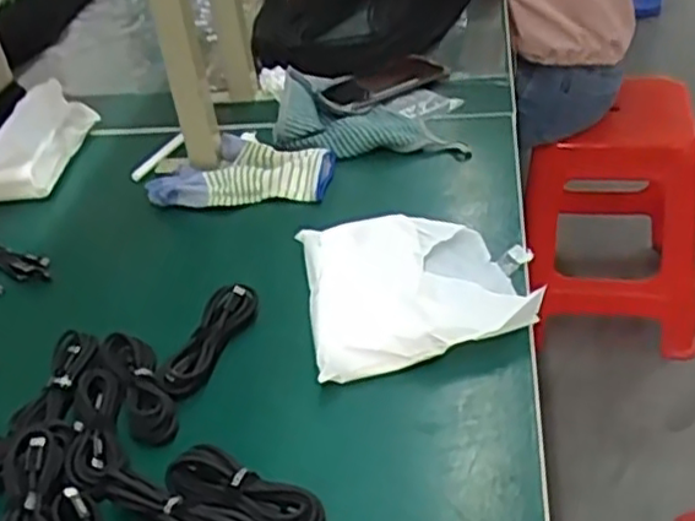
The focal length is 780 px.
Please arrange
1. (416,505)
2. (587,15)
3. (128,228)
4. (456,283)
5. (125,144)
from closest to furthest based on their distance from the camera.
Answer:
1. (416,505)
2. (456,283)
3. (128,228)
4. (125,144)
5. (587,15)

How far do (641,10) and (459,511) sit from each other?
2458mm

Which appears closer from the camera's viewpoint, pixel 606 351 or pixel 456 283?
pixel 456 283

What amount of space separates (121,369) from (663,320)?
1.286 meters

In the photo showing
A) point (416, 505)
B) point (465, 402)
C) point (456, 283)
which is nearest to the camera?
point (416, 505)

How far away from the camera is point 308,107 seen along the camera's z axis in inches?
34.43

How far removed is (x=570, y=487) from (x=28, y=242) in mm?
913

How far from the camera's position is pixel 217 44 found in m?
0.947

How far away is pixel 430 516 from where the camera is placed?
1.551 ft

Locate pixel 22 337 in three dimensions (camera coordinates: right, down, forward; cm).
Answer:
(-26.6, 6.3, 65.2)

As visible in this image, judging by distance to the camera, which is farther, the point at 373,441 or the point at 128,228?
the point at 128,228

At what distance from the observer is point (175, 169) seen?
2.754 ft

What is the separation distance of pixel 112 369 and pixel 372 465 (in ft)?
0.706

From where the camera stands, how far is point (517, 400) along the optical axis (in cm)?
52.7

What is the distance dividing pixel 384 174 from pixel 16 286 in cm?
36.8

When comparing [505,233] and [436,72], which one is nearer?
[505,233]

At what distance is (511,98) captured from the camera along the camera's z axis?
92.1 cm

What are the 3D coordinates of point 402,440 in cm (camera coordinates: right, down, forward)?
(3.7, 12.1, 52.1)

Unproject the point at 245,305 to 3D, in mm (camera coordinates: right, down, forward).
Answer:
(-82, 37, 633)

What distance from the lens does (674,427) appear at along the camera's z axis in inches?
57.98

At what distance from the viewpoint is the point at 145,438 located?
0.544 meters

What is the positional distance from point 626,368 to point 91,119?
1.099m

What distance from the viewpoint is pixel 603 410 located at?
143.1 cm
